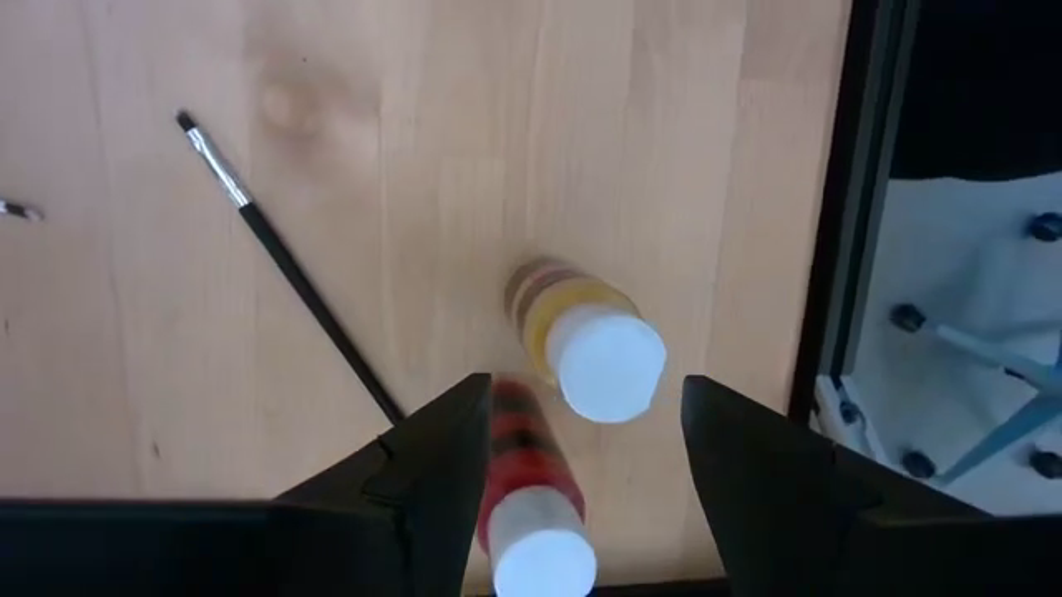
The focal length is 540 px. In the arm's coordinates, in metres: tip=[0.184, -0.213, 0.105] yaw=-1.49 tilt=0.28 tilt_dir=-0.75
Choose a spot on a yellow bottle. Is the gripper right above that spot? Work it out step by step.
Yellow bottle: pixel (584, 337)
Going straight down, the gripper lands at: (557, 365)
Offset right in the image ≈ 0.006 m
Offset up in the image ≈ 0.008 m
Image right, in the arm's axes = (cos(yaw), sin(yaw)) = (cos(-1.49), sin(-1.49)) = (0.081, -0.997)
Image up, in the arm's axes = (-sin(yaw), cos(yaw)) = (0.997, 0.081)
Move = offset right × image right + offset up × image up = 0.006 × (0.081, -0.997) + 0.008 × (0.997, 0.081) = (0.008, -0.005) m
New position = tip + move = (0.184, -0.213) + (0.008, -0.005) = (0.192, -0.218) m
Length of the move = √(0.008² + (-0.005)²) = 0.009 m
Lined up (within 0.02 m)? 0.009 < 0.02, so yes
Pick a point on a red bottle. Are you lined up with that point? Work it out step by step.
Red bottle: pixel (530, 488)
Going straight down, the gripper lands at: (557, 365)
Offset right in the image ≈ -0.004 m
Offset up in the image ≈ -0.039 m
Image right, in the arm's axes = (cos(yaw), sin(yaw)) = (cos(-1.49), sin(-1.49)) = (0.081, -0.997)
Image up, in the arm's axes = (-sin(yaw), cos(yaw)) = (0.997, 0.081)
Move = offset right × image right + offset up × image up = -0.004 × (0.081, -0.997) + (-0.039) × (0.997, 0.081) = (-0.039, 0.001) m
New position = tip + move = (0.184, -0.213) + (-0.039, 0.001) = (0.145, -0.212) m
Length of the move = √((-0.039)² + 0.001²) = 0.039 m
Lined up (within 0.02 m)? 0.039 ≥ 0.02, so no
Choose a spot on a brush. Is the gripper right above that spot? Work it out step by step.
Brush: pixel (292, 272)
Going straight down, the gripper lands at: (557, 365)
Offset right in the image ≈ -0.081 m
Offset up in the image ≈ 0.017 m
Image right, in the arm's axes = (cos(yaw), sin(yaw)) = (cos(-1.49), sin(-1.49)) = (0.081, -0.997)
Image up, in the arm's axes = (-sin(yaw), cos(yaw)) = (0.997, 0.081)
Move = offset right × image right + offset up × image up = -0.081 × (0.081, -0.997) + 0.017 × (0.997, 0.081) = (0.010, 0.082) m
New position = tip + move = (0.184, -0.213) + (0.010, 0.082) = (0.194, -0.131) m
Length of the move = √(0.010² + 0.082²) = 0.083 m
Lined up (within 0.02 m)? 0.083 ≥ 0.02, so no
